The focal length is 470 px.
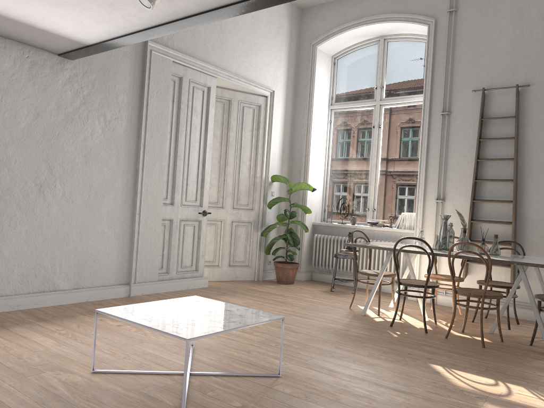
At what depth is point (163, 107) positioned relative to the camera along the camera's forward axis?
5.63m

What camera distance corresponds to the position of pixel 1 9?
3562 mm

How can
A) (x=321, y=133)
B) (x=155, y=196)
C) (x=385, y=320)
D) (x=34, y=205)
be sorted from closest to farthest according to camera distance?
(x=34, y=205) → (x=385, y=320) → (x=155, y=196) → (x=321, y=133)

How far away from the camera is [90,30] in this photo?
3.86 meters

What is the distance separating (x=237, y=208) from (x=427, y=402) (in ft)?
15.1

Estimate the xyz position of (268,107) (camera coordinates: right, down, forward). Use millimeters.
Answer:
(-53, -1536, 7201)

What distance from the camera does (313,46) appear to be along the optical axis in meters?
7.56

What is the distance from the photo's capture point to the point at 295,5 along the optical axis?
7.62m

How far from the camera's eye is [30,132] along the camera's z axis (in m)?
4.43

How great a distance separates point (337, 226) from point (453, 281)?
10.1 feet

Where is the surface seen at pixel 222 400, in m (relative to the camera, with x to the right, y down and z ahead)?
(-0.28, 1.08, 2.65)

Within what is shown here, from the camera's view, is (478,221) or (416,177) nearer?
(478,221)

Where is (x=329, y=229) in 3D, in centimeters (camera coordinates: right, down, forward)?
(92, 34, 756)

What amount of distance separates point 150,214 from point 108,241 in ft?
2.01

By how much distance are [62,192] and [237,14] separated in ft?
8.54

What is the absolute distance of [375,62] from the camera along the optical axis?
7.45 metres

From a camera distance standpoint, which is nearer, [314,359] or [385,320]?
[314,359]

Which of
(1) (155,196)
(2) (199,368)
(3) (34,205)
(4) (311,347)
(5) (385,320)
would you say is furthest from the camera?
(1) (155,196)

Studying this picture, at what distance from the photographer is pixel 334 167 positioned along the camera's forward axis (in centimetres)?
782

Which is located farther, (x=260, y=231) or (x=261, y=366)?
(x=260, y=231)

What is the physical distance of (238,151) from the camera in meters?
7.00

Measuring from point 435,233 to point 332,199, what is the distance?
2.04 m

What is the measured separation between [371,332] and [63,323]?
2.75 meters
